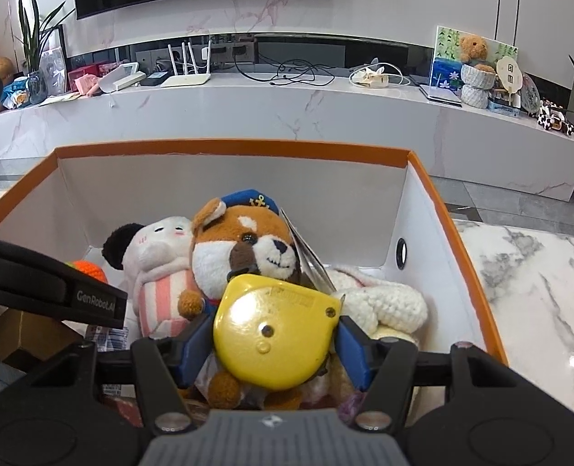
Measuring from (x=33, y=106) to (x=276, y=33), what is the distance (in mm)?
1273

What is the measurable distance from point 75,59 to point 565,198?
2.54m

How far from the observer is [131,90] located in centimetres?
125.4

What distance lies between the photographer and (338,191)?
0.25 metres

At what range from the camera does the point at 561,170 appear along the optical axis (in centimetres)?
112.7

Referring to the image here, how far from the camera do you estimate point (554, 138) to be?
105.9cm

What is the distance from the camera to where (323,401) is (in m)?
0.15

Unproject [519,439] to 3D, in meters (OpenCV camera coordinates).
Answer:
(0.043, 0.037, 0.043)

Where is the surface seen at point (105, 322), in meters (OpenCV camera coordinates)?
(-0.077, 0.038, 0.127)

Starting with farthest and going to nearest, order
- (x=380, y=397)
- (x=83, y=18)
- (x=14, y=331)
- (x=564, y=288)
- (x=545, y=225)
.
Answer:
(x=83, y=18)
(x=545, y=225)
(x=564, y=288)
(x=14, y=331)
(x=380, y=397)

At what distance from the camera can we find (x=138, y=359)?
0.08m

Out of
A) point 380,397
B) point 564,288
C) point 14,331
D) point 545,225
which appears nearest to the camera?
point 380,397

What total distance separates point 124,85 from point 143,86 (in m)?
0.10

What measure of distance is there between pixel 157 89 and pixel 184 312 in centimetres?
132.7

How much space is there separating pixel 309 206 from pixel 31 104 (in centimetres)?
187.4

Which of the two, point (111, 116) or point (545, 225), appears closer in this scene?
point (545, 225)

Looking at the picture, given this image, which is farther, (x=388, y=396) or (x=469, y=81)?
(x=469, y=81)

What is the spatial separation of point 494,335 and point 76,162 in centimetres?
30.6

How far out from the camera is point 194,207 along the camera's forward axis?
0.27 metres

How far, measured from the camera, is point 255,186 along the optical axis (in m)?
0.25

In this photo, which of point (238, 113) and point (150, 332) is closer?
point (150, 332)

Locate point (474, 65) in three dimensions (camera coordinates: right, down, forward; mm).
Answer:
(759, -678, 1108)

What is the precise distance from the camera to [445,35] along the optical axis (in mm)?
1128
